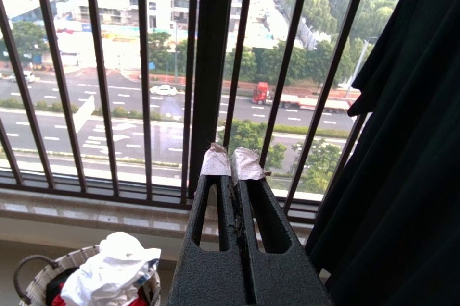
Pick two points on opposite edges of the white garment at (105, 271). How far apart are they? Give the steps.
Real size ≈ 16.5 cm
Opposite edges: (89, 257), (135, 299)
Size in the image = √((135 − 89)² + (299 − 257)²) = 62 px
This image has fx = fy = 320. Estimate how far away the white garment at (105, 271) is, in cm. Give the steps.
Distance = focal length × real size / size in the image = 320 × 16.5 / 62 = 85.2 cm
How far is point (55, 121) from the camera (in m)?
1.075
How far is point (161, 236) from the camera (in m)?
1.243
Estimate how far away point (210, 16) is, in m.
0.795
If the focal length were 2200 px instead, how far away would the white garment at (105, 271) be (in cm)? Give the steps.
Distance = focal length × real size / size in the image = 2200 × 16.5 / 62 = 585.5 cm
